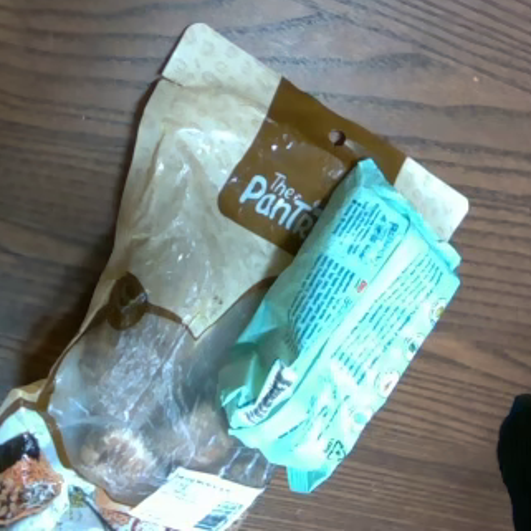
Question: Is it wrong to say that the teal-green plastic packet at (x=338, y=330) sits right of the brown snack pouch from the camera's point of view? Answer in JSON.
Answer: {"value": "no"}

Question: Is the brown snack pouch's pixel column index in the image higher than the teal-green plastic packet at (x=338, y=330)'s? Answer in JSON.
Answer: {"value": "no"}

